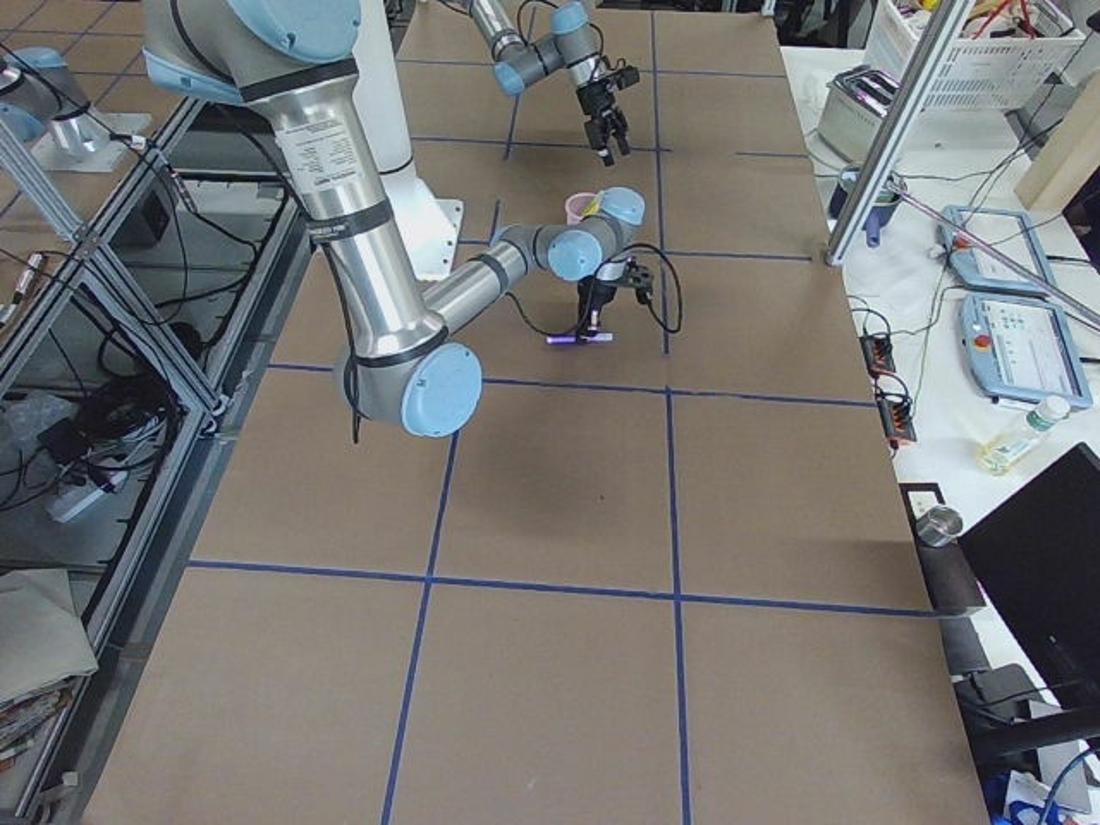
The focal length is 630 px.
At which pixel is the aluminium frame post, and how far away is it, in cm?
(891, 158), 120.0 cm
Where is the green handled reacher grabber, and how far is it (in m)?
(1016, 265), 1.447 m
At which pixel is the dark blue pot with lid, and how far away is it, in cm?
(884, 213), 165.0 cm
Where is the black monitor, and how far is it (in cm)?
(1033, 561), 86.0 cm
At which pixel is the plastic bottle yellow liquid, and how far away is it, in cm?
(1001, 451), 120.7 cm
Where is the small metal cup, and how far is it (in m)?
(939, 526), 1.089 m
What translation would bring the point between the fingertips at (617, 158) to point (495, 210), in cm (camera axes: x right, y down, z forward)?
-28.6, 8.1, 11.9
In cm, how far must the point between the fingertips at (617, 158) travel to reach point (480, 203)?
35.6
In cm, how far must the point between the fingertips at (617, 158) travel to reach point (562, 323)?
41.9
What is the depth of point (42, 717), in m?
1.536
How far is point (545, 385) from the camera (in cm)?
124.6
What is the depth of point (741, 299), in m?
1.388
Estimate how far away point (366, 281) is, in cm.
69.6
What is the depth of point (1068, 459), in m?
0.781
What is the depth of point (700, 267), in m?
1.445
